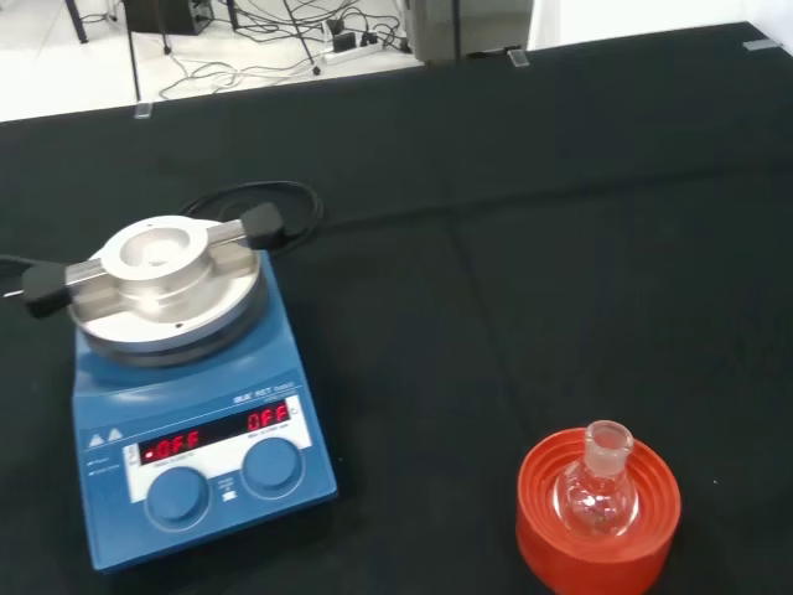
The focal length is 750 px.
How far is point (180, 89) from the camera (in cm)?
288.6
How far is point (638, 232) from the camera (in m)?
0.729
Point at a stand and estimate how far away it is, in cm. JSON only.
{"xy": [599, 539], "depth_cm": 45.2}
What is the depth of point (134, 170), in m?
0.877
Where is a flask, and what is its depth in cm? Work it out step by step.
Pixel: (596, 491)
Edge pixels: (558, 479), (630, 479)
Size in the image = 630 − 558 = 72 px
Actual size ≈ 4.2 cm
Distance from the camera = focal length × actual size ÷ size in the image = 750 × 4.2 ÷ 72 = 43.8 cm
